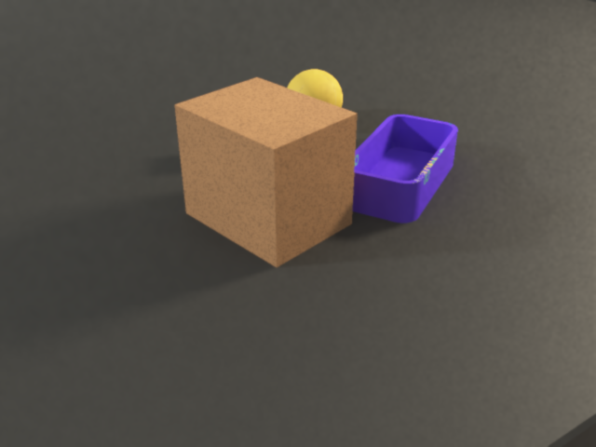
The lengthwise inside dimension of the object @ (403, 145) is 8.1 centimetres.
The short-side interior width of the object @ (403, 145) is 3.9 centimetres.
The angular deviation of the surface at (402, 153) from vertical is 90°.
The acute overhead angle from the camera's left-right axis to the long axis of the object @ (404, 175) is 63°.
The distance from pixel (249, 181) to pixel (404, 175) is 12.3 centimetres.
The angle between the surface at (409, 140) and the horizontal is 90°.
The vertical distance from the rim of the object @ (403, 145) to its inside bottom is 2.2 centimetres.
